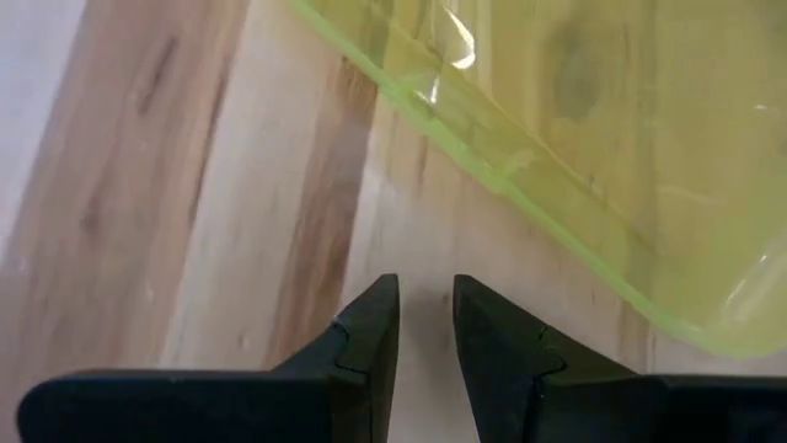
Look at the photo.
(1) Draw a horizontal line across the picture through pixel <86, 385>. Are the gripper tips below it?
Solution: no
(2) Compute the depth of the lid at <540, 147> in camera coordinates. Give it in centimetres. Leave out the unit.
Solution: 12.7
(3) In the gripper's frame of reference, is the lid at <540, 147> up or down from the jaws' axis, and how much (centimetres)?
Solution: 3.5 up
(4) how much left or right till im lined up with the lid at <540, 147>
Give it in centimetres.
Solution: 3.6 right
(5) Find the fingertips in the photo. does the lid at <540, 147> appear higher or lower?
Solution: higher
